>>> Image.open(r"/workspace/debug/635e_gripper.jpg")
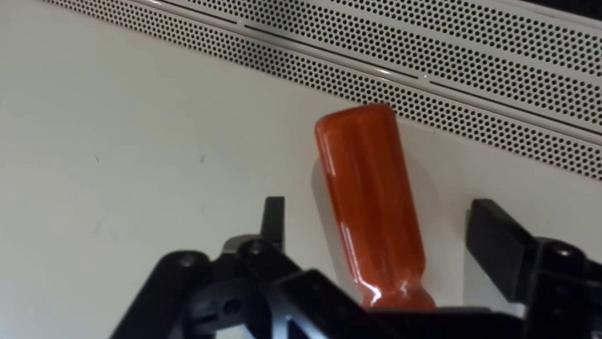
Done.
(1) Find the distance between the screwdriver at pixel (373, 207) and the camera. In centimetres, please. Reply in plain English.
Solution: Maybe 14 centimetres.
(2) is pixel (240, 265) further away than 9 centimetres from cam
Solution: Yes.
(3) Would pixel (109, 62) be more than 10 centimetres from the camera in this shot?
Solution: Yes.
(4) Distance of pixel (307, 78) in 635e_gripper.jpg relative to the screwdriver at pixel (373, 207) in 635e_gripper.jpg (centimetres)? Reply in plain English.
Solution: Just about 21 centimetres.
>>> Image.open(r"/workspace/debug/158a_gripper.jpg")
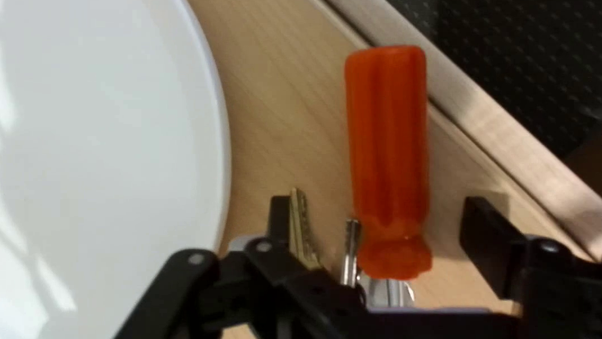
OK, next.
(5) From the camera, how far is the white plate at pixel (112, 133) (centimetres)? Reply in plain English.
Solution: I'd say 22 centimetres.
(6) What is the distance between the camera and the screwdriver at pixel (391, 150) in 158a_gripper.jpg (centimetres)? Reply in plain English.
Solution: The camera is 15 centimetres from the screwdriver at pixel (391, 150) in 158a_gripper.jpg.
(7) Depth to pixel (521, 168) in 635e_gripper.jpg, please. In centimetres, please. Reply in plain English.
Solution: Maybe 15 centimetres.
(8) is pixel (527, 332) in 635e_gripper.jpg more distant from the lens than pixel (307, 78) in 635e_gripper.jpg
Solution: No.
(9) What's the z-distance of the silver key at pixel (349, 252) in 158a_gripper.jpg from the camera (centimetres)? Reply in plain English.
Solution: The depth is 18 centimetres.
